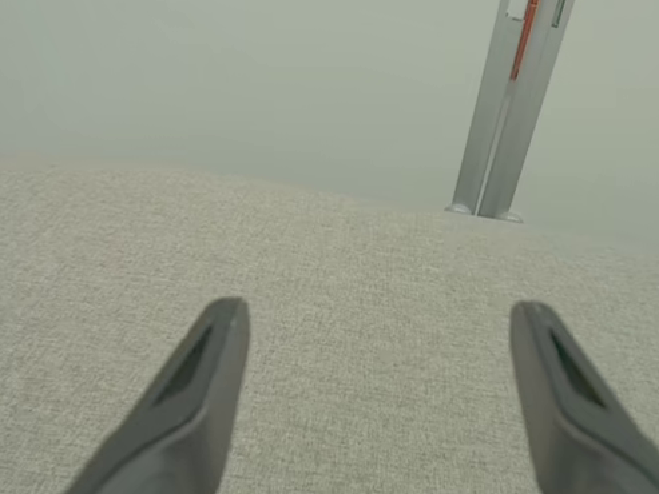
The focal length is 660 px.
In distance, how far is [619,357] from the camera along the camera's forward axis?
1.073 feet

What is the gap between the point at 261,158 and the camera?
827 mm

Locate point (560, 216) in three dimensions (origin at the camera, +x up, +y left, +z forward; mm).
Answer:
(40, -299, 828)

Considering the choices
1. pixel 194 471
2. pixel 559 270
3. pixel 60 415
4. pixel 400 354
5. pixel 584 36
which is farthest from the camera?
pixel 584 36

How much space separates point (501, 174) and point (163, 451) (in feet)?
2.562

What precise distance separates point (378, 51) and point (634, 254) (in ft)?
1.370

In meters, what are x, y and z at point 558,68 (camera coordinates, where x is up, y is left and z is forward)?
(0.207, -0.265, 0.750)

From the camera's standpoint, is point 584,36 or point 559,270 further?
point 584,36

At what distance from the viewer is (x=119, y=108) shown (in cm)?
81.2

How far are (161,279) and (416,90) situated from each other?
0.510 m

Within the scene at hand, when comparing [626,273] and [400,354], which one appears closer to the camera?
[400,354]

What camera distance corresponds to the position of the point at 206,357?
0.091m

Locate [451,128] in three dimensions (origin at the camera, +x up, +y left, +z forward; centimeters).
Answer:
(14.4, -14.9, 79.1)

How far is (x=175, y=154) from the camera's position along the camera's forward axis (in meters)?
0.832

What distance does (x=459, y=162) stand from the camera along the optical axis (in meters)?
0.810

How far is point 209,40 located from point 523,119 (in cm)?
38.0

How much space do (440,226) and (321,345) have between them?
0.168 meters

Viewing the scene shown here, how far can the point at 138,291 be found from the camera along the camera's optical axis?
1.100 feet

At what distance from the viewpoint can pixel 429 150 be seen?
2.638ft

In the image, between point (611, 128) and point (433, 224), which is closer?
point (433, 224)

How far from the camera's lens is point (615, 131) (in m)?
0.776

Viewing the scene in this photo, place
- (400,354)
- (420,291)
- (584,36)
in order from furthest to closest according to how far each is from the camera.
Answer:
1. (584,36)
2. (420,291)
3. (400,354)

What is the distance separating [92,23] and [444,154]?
43.9 centimetres
